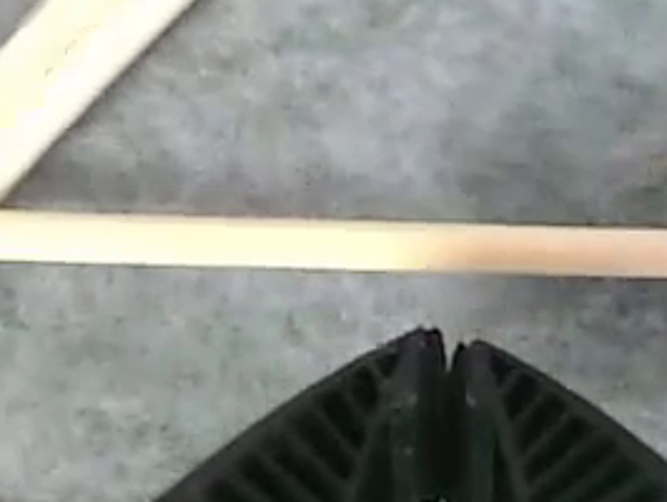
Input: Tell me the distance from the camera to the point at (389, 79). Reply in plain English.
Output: Somewhere near 0.137 m.
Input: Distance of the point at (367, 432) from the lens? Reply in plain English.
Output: Around 0.115 m.
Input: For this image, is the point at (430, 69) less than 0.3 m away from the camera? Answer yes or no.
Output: yes
